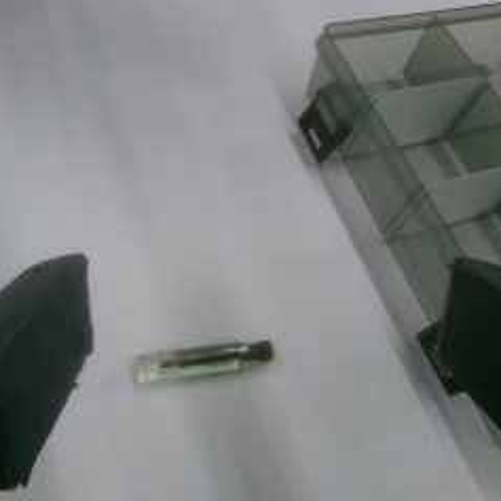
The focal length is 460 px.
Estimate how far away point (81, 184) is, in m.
0.209
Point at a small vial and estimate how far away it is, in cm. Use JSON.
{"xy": [201, 364], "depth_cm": 17.4}
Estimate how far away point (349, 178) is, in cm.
22.8
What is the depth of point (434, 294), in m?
0.184
